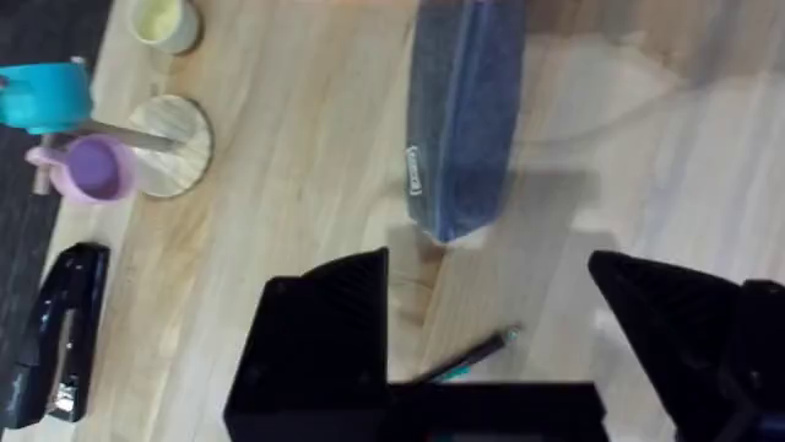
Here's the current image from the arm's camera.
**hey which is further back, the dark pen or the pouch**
Depth comparison of the dark pen and the pouch: the farther is the dark pen.

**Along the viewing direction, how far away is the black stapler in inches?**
Relative to the camera, the black stapler sits at a depth of 17.1 in.

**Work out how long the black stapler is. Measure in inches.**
The actual length of the black stapler is close to 6.7 in.

